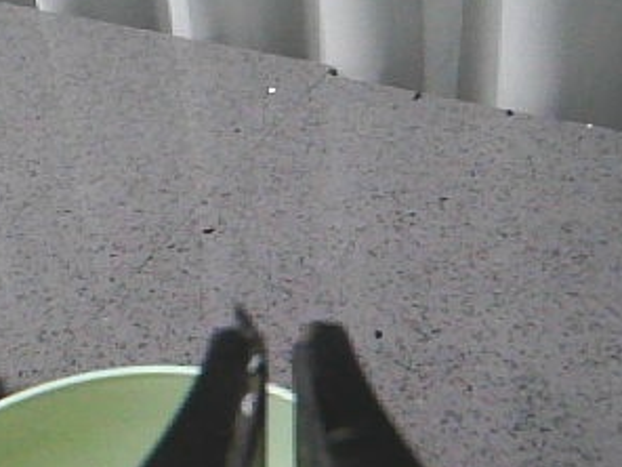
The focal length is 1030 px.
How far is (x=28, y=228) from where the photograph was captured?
1.975 ft

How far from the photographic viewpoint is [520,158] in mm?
629

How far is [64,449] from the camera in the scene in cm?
37.2

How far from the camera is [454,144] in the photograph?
646 mm

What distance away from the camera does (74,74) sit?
0.751 meters

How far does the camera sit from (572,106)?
67.2 centimetres

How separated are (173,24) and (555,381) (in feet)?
1.410

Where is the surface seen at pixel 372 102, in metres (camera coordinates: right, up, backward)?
(0.042, 0.089, -0.694)

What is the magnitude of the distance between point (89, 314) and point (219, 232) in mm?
90

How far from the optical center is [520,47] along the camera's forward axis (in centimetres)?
65.6

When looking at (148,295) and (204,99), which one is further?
(204,99)

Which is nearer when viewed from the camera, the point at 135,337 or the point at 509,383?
the point at 509,383

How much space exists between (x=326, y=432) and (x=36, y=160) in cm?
60.0

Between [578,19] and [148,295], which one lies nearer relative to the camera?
[148,295]

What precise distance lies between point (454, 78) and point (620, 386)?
0.944 feet

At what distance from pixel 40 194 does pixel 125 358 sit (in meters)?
0.162

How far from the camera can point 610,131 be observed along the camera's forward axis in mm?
646

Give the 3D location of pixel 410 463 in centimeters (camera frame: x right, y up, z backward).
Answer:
(0.8, -1.8, -8.6)

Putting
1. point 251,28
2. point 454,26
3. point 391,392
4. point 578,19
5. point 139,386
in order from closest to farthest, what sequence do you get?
1. point 139,386
2. point 391,392
3. point 578,19
4. point 454,26
5. point 251,28

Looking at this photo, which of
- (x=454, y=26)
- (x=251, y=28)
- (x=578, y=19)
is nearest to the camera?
(x=578, y=19)

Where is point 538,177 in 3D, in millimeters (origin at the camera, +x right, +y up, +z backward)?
(134, 33, -612)

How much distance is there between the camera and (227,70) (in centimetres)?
74.2

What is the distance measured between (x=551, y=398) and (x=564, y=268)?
9.2 centimetres
